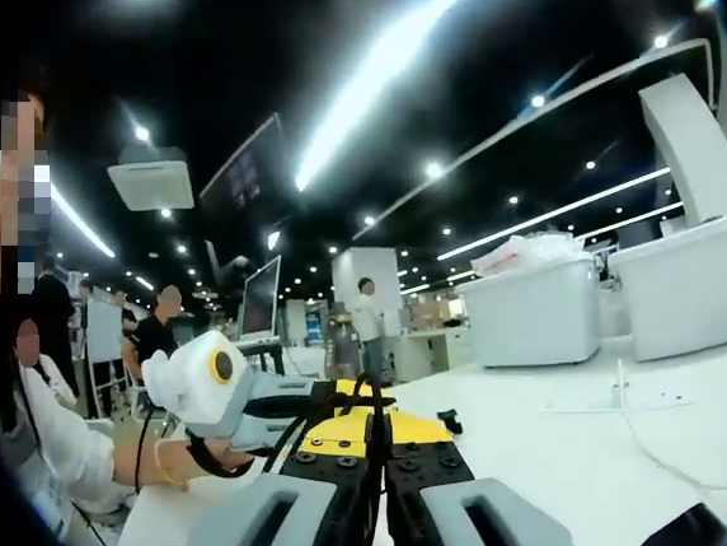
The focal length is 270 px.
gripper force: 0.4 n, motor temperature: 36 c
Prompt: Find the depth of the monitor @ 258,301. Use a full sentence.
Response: In this image, the depth of the monitor @ 258,301 is roughly 878 mm.

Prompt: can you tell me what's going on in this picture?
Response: it's a wide-angle view of a busy indoor workspace with a gripper in front, a white tabletop, some large bins and several people around the room.

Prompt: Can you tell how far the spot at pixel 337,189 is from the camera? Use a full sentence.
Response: The range from the camera to the spot at pixel 337,189 is 3757 mm.

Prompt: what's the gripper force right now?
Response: 0.4 n

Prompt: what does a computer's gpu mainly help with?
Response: drawing graphics and images

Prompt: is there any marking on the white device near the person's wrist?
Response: yes, it has a yellow-orange ring around a dark round spot.

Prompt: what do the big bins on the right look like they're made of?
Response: they look like they're made of plastic.

